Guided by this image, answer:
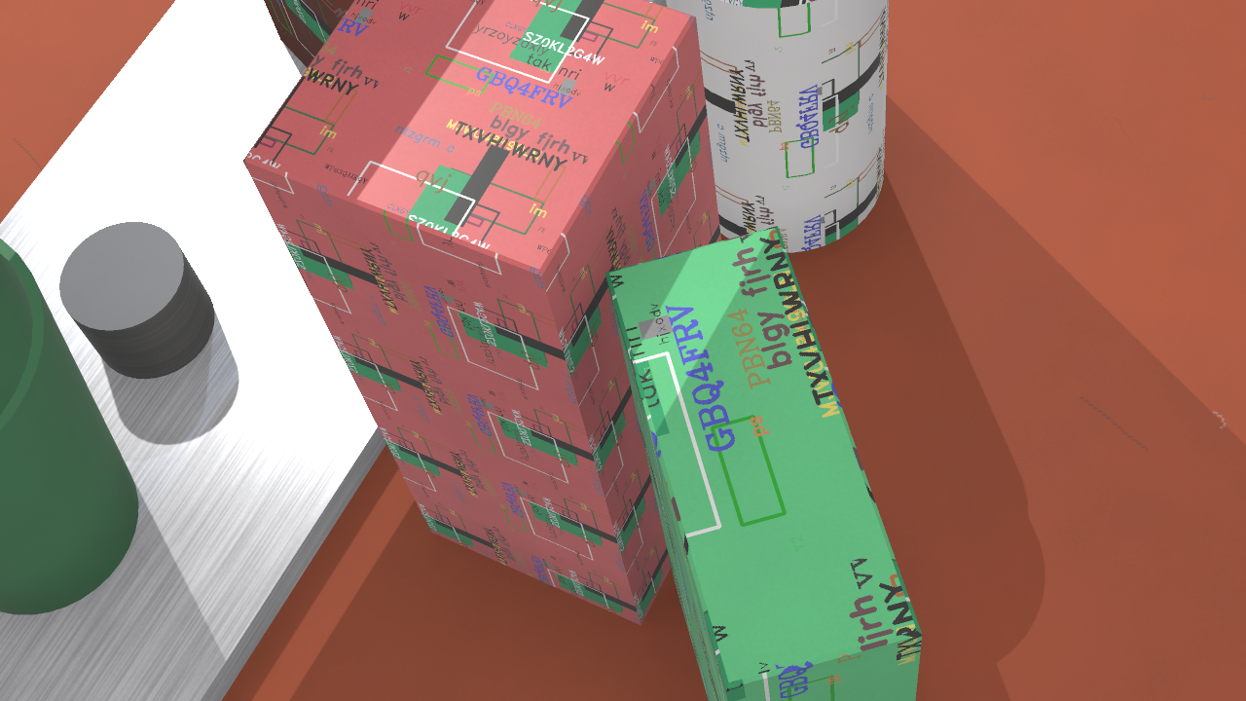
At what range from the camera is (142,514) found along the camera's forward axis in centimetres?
55.1

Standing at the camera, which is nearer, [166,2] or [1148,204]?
[1148,204]

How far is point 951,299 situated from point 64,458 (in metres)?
0.271

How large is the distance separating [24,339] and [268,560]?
3.75 inches

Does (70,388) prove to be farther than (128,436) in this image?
No

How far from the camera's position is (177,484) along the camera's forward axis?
555 mm

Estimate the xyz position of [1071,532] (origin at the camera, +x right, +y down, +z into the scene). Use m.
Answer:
(0.131, 0.053, 0.529)

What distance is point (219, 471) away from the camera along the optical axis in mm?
556

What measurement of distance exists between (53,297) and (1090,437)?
33.5 centimetres

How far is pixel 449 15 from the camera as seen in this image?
39.1 centimetres

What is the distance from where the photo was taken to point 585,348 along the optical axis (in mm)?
396

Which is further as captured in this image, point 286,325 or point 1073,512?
point 286,325

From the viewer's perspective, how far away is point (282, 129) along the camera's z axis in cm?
38.1

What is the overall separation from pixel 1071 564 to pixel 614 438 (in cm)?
16.2

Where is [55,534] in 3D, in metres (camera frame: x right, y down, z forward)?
(-0.157, 0.051, 0.500)

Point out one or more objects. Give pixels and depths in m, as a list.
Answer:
- box (499, 257): 0.360 m

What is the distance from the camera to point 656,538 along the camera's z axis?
509 mm

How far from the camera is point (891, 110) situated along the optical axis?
60.8 centimetres
